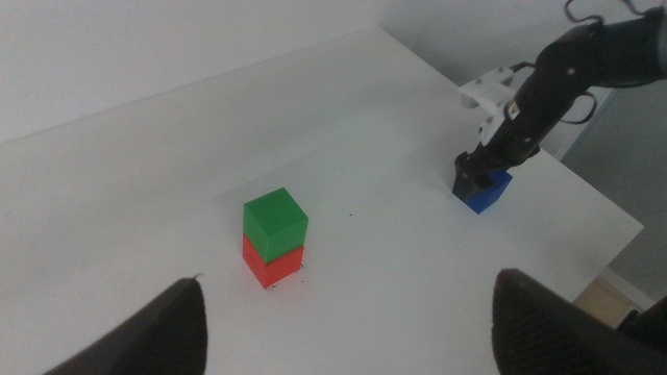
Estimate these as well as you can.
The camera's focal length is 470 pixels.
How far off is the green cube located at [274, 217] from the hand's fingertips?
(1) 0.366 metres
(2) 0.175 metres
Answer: 1
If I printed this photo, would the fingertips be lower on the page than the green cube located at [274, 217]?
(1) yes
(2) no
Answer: 1
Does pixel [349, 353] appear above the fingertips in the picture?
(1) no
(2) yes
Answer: 1
